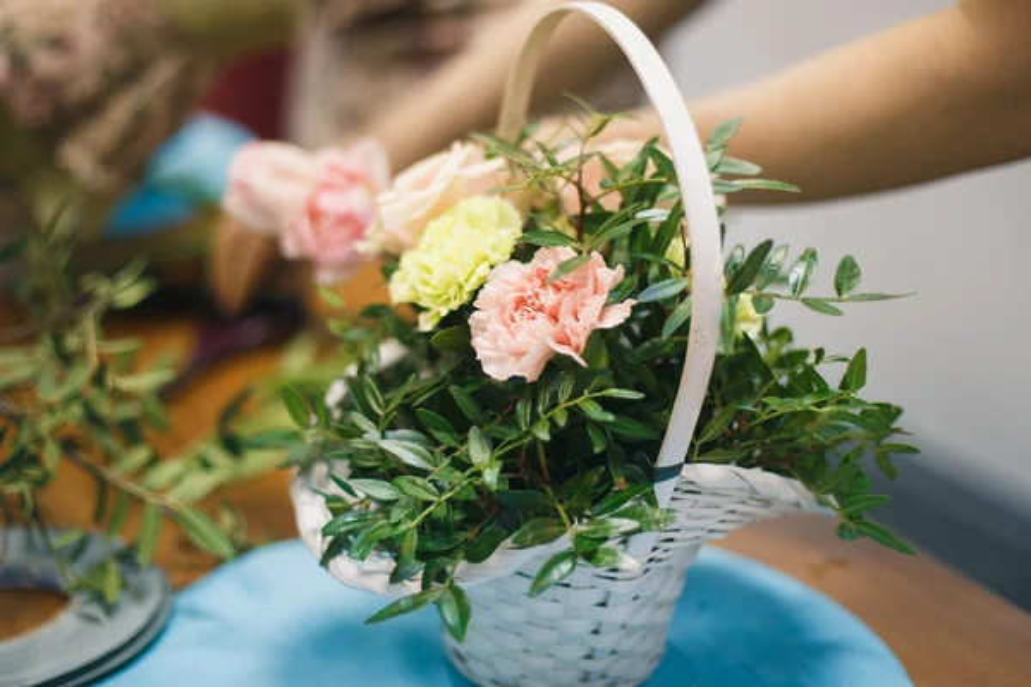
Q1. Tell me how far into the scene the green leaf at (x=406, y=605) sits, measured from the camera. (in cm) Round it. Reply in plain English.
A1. The distance between the lens and the green leaf at (x=406, y=605) is 62 centimeters.

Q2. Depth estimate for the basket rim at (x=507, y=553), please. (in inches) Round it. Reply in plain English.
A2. Seen from the camera, the basket rim at (x=507, y=553) lies at a depth of 25 inches.

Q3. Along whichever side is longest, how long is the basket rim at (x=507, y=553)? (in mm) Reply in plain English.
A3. The overall length of the basket rim at (x=507, y=553) works out to 233 millimeters.

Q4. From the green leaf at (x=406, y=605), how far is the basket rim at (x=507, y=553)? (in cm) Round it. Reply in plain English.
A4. The segment joining the green leaf at (x=406, y=605) and the basket rim at (x=507, y=553) has a length of 5 centimeters.

